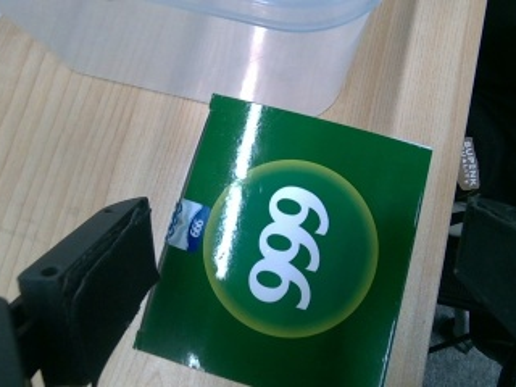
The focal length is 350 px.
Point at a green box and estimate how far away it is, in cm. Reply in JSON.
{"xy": [273, 310], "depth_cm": 10.5}
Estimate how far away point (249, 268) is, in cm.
10.7
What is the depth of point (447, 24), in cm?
20.2
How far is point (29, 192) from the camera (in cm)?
19.4
